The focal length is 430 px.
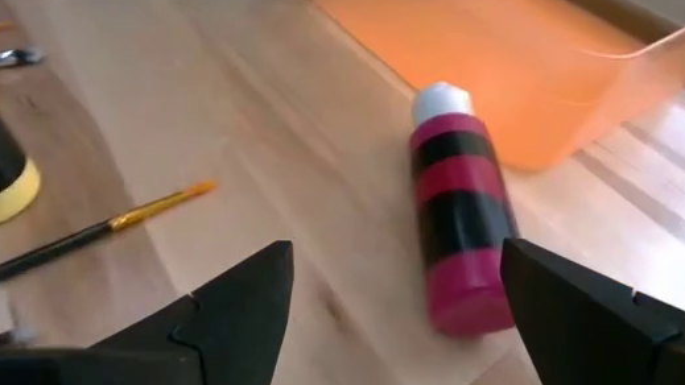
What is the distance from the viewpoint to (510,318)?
0.425ft

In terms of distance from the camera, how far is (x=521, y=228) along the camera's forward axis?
17.1cm

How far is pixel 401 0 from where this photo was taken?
20.0 cm

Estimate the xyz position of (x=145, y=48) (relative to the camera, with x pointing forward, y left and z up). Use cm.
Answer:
(23.3, 10.6, 7.8)

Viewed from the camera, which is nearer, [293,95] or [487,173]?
[487,173]

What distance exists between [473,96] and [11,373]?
184 millimetres

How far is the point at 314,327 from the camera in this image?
5.53 inches

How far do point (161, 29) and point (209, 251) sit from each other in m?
0.15

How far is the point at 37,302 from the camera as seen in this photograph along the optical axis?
141 mm

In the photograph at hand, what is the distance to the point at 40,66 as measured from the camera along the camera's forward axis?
21.7 cm

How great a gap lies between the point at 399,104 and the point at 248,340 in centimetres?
16.3

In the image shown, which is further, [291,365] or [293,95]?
[293,95]

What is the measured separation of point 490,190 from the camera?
14.3cm

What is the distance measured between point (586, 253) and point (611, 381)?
4.46 inches

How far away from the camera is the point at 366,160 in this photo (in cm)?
19.0

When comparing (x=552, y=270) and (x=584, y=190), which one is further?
(x=584, y=190)

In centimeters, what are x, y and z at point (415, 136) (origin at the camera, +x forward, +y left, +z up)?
(17.3, -3.0, 2.3)

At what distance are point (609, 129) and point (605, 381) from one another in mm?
179

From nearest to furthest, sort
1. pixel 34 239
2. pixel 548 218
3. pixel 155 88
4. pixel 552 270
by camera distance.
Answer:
pixel 552 270, pixel 34 239, pixel 548 218, pixel 155 88

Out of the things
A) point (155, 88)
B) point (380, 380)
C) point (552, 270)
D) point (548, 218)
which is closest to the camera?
point (552, 270)

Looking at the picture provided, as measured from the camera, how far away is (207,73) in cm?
22.2

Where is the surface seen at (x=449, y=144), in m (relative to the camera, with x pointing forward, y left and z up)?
(0.156, -0.040, 0.018)

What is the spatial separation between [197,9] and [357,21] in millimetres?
100
